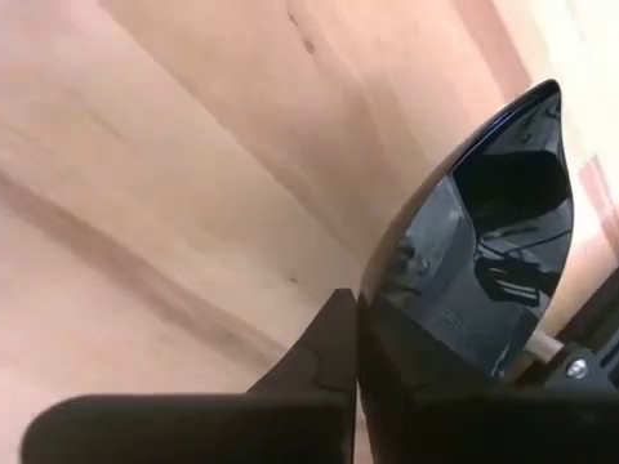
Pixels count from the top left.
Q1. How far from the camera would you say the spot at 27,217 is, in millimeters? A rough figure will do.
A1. around 109 millimeters

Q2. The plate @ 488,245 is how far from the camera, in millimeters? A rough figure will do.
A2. around 116 millimeters

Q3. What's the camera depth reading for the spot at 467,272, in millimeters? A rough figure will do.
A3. around 115 millimeters

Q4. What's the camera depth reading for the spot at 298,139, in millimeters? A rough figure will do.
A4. around 129 millimeters

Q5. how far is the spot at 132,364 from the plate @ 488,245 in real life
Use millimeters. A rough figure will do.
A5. around 113 millimeters

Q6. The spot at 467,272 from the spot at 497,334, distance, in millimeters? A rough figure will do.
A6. around 27 millimeters

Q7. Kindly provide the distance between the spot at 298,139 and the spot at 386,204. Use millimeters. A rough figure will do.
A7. around 39 millimeters

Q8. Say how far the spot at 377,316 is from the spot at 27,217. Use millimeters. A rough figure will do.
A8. around 93 millimeters

